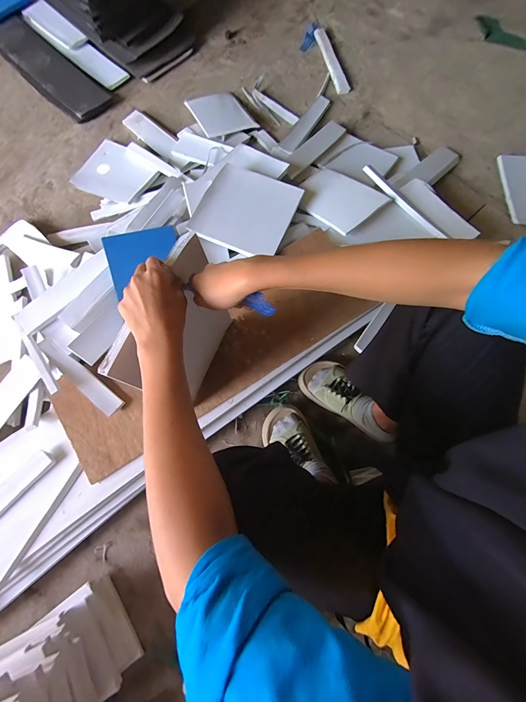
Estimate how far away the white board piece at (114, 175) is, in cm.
83.7
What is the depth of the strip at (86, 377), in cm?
60.8
